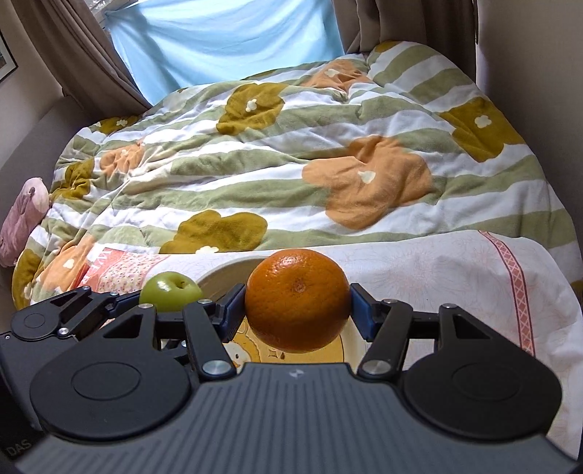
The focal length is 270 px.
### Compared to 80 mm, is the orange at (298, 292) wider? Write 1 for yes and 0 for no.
0

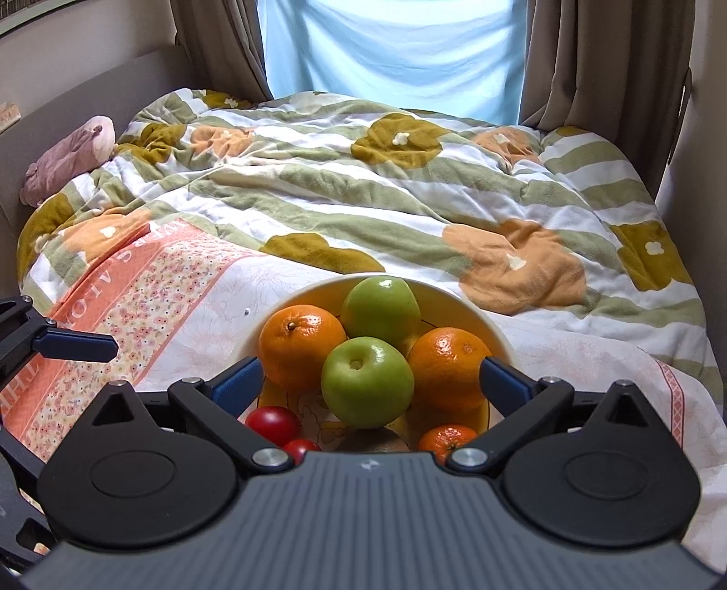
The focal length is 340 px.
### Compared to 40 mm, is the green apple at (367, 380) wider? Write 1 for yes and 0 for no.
1

